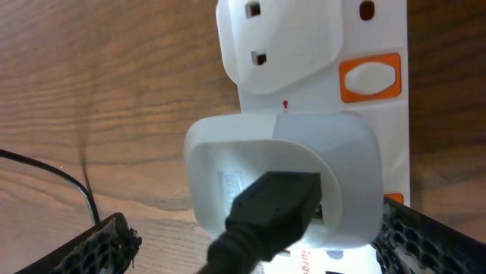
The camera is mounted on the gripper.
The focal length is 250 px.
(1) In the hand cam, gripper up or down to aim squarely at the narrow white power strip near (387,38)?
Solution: In the picture, up.
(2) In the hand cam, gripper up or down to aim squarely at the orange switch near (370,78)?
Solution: In the picture, up.
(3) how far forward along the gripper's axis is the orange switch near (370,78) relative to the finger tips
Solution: Close to 19 mm.
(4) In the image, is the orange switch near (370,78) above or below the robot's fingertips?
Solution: The orange switch near (370,78) appears above the robot's fingertips in the image.
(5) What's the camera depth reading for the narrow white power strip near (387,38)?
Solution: 86 mm from the camera.
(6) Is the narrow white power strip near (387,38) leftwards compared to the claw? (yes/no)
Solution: no
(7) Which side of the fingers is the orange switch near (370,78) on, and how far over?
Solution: 47 mm to the right or so.
